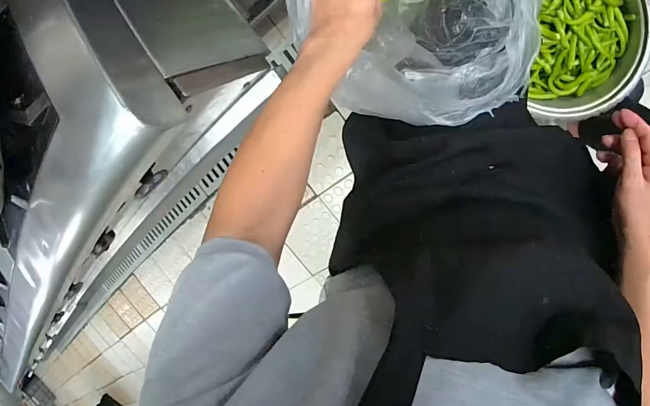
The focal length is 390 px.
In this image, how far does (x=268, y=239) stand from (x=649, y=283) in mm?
407

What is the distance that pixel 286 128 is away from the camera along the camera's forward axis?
14.18 inches

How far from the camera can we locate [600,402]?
7.49 inches

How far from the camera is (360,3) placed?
37.9 cm

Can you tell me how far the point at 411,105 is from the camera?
36.9 centimetres

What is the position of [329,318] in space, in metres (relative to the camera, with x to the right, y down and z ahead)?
(0.001, 0.079, 0.261)

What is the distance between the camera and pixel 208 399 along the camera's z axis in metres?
0.197

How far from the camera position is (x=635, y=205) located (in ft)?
1.042

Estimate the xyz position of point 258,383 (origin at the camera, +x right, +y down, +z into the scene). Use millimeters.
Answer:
(-42, 103, 205)

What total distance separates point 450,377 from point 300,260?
1.096m

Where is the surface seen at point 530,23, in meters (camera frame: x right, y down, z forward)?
(0.201, -0.183, 0.320)

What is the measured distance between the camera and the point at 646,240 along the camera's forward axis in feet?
1.020

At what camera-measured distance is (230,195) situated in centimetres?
35.3

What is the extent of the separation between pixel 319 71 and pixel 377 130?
4.68 inches

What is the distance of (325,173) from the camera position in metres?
1.130
